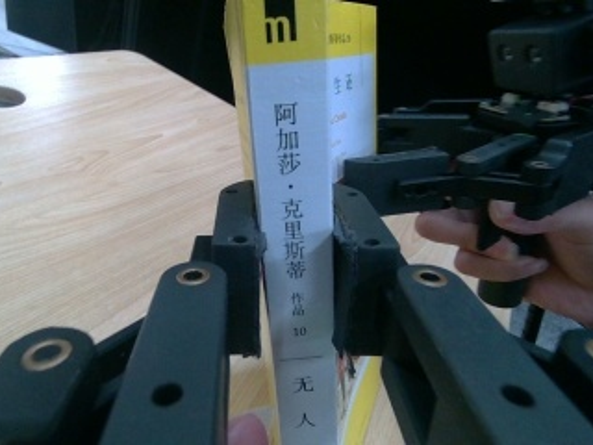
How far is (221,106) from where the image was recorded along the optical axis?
0.536m

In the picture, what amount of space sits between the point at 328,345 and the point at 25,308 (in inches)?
8.07

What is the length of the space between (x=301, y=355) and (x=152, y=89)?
19.34 inches

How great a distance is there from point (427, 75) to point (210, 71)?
2.639 feet

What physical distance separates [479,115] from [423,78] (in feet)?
3.346

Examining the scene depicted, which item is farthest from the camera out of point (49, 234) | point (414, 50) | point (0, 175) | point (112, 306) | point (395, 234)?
point (414, 50)

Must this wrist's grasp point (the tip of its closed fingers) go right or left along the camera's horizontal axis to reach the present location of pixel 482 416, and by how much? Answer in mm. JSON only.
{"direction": "right", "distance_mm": 22}

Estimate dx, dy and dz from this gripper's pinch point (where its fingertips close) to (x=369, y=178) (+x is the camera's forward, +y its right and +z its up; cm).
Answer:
(4.6, 2.7, 1.9)

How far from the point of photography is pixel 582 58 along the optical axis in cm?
18.8

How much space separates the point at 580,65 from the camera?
188 millimetres

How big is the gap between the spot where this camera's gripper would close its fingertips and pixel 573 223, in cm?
15.9

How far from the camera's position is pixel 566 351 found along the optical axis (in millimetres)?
63

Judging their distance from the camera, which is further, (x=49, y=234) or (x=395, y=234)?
(x=395, y=234)

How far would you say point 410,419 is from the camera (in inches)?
2.77

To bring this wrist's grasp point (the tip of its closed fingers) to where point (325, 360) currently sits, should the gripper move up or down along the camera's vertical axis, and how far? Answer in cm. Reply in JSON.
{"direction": "down", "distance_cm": 3.3}

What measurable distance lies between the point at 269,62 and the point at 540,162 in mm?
132

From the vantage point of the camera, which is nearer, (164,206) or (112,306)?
(112,306)

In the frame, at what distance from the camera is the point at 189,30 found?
145.4 cm

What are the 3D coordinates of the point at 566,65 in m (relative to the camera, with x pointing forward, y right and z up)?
(0.187, 0.119, 0.069)

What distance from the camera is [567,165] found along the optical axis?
17.0 cm

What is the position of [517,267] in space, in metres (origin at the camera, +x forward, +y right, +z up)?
(0.229, 0.120, -0.025)

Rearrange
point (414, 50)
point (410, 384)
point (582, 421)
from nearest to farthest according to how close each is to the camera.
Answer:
point (582, 421)
point (410, 384)
point (414, 50)

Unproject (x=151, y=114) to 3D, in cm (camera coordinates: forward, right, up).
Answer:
(45.5, -17.0, 12.6)

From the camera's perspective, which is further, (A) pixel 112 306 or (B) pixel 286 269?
(A) pixel 112 306

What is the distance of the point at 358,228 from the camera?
0.088 meters

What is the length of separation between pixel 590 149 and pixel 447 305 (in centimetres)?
15.0

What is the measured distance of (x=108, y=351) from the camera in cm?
6.6
